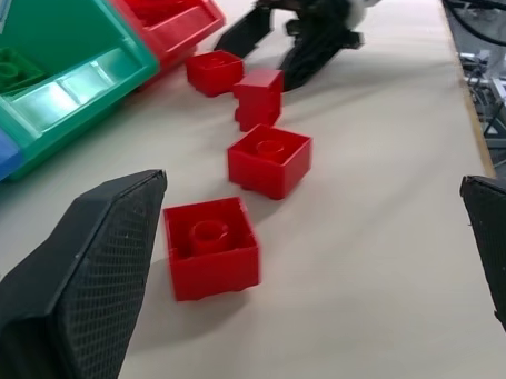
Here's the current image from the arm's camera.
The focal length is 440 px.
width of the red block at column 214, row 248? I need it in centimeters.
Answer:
3.0 cm.
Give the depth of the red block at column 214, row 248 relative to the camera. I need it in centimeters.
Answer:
15.1 cm.
